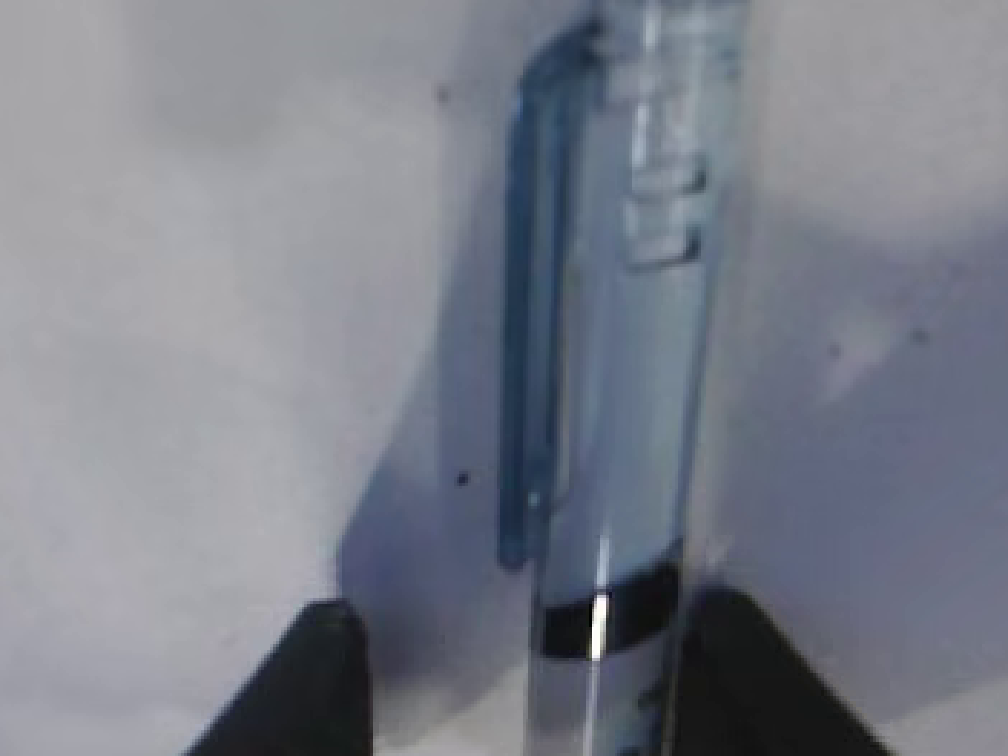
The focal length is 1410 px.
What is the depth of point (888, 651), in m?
0.12
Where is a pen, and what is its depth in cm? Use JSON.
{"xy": [627, 102], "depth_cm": 9.4}
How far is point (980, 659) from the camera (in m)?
0.12
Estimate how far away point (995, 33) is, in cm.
9.7
